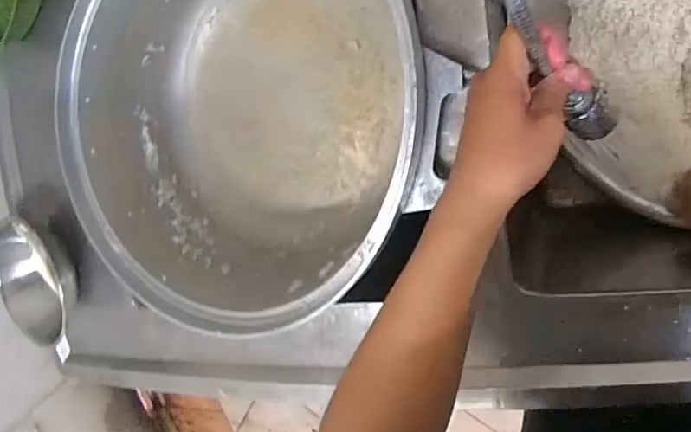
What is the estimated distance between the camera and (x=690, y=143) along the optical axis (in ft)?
1.908

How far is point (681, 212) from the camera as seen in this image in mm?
535

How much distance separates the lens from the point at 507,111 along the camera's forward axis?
12.87 inches

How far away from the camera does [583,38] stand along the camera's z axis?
1.958 ft

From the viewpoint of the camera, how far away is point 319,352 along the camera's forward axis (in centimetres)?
59.0

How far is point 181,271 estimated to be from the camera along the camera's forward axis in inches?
26.65

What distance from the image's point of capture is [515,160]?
1.071ft

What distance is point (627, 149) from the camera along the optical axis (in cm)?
59.5

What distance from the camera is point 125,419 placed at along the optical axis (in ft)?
6.168

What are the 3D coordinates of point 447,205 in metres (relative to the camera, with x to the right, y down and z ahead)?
(0.067, -0.007, 0.347)
